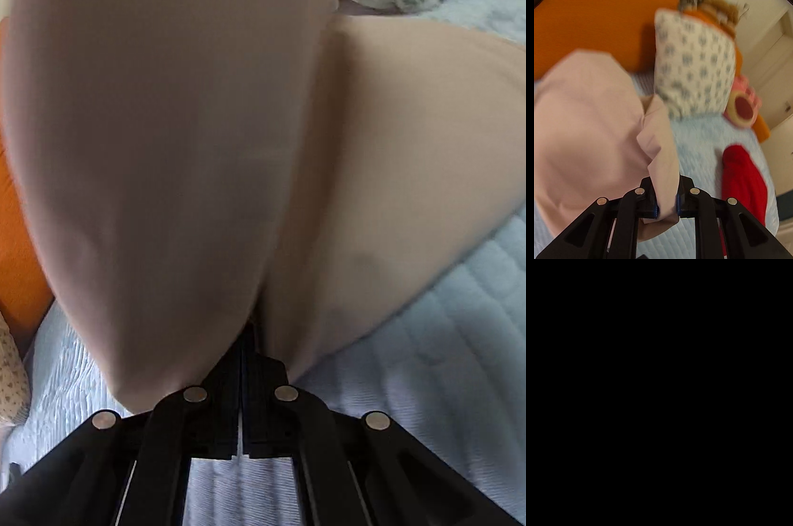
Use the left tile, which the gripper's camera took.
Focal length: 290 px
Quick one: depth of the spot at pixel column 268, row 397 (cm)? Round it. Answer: Its depth is about 8 cm.
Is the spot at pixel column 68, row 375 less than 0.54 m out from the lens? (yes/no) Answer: yes
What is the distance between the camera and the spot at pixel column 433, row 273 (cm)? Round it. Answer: Around 12 cm.
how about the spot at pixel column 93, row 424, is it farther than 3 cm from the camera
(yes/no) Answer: yes
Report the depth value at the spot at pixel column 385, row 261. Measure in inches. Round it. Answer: Depth: 5 in.
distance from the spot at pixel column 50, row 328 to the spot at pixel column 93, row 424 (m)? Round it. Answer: Around 0.69 m.
